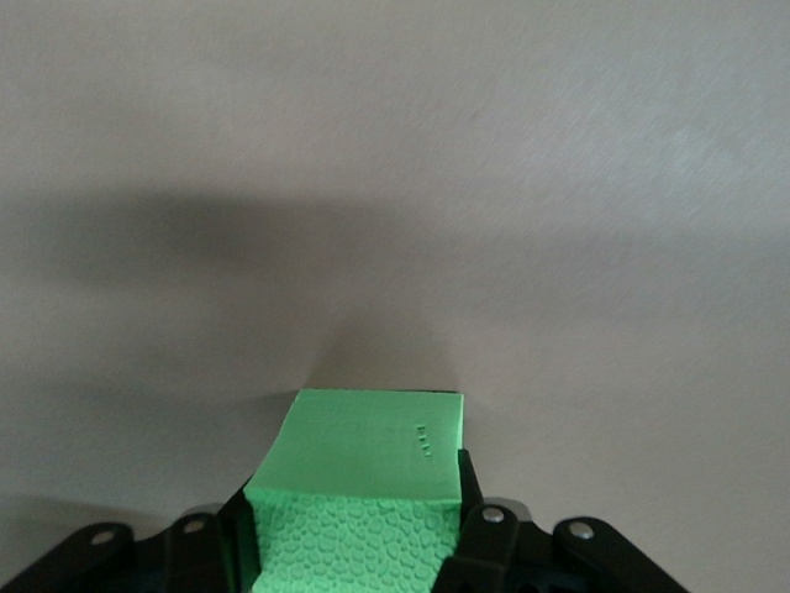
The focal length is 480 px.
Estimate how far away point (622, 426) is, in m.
0.18
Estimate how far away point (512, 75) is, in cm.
15.1
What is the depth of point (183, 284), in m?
0.17
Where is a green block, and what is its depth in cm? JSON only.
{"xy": [352, 494], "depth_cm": 12.7}
